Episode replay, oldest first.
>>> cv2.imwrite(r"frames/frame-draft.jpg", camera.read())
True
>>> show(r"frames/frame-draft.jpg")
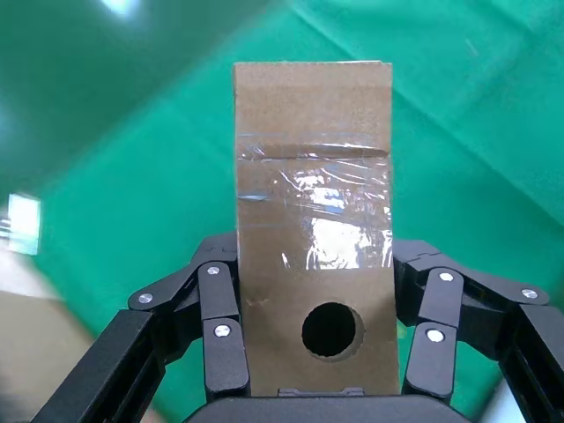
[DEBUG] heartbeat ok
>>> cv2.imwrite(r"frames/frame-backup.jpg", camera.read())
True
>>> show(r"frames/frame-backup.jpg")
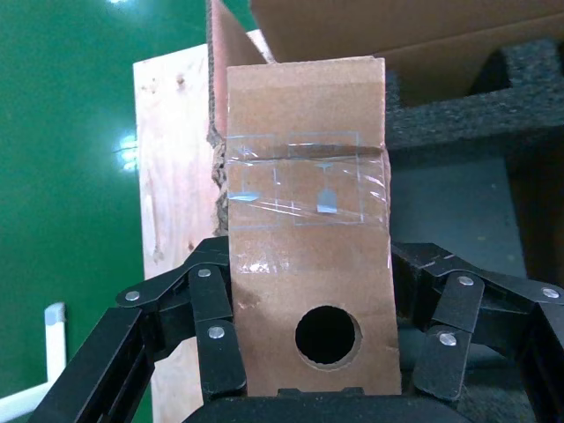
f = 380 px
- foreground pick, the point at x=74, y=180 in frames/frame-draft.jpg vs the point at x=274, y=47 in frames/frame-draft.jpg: The point at x=74, y=180 in frames/frame-draft.jpg
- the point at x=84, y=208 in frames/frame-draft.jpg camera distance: 19 inches
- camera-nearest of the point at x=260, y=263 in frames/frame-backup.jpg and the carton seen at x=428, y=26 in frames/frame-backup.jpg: The point at x=260, y=263 in frames/frame-backup.jpg
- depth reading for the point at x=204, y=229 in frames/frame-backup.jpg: 17 inches
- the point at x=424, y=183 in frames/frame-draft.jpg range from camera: 22 inches
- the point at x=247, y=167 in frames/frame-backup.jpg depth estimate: 5 inches
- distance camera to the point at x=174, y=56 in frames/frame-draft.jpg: 22 inches
